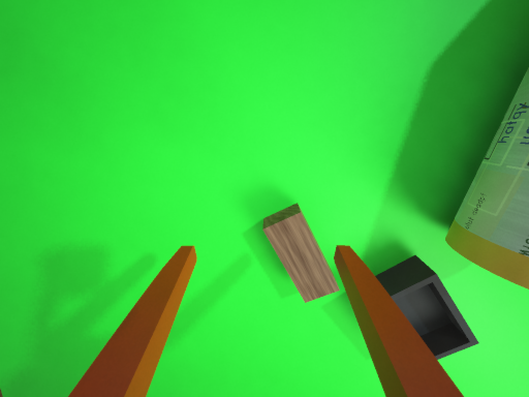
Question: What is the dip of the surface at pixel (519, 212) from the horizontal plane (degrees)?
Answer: 68°.

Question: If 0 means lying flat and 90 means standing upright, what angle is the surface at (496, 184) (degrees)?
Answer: 87°.

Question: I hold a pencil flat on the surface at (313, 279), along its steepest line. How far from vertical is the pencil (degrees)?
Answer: 90°.

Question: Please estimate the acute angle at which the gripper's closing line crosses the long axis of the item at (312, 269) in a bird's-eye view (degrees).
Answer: 63°.

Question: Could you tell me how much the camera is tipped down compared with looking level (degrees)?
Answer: 71°.

